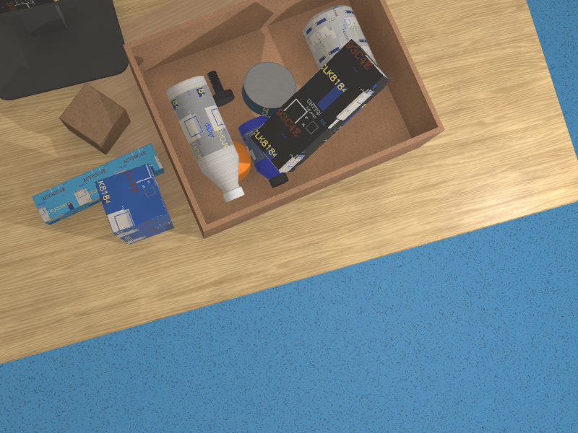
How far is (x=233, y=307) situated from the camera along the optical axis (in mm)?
1795

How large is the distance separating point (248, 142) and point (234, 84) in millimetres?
118

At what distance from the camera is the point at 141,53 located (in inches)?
39.22

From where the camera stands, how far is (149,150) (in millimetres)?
1024

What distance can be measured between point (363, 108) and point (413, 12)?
0.202 meters

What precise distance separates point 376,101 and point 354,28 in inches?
5.37

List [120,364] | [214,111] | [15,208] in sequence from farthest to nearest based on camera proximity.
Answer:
[120,364] > [15,208] > [214,111]

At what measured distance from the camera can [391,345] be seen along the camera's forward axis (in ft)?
6.030

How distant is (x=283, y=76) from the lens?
1036 millimetres

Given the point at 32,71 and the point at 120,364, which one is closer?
the point at 32,71

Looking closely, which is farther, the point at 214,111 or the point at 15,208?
the point at 15,208

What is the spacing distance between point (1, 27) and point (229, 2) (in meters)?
0.370

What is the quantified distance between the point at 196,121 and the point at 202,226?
15.1 centimetres

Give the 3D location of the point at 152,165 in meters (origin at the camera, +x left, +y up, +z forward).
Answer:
(0.213, 0.080, 1.022)

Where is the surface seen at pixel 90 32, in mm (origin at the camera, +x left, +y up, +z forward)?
(323, 301, 1066)

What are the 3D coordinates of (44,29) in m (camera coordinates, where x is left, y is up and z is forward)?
(0.388, 0.298, 1.038)

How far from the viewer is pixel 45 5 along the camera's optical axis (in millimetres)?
947

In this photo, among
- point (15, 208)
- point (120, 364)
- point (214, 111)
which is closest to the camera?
point (214, 111)

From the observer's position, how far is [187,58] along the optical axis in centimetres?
108.8

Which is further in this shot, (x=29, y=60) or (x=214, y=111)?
(x=29, y=60)

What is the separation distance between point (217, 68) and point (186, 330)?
0.892m

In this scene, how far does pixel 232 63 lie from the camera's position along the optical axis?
1.097m

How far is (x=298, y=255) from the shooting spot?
1.076 m
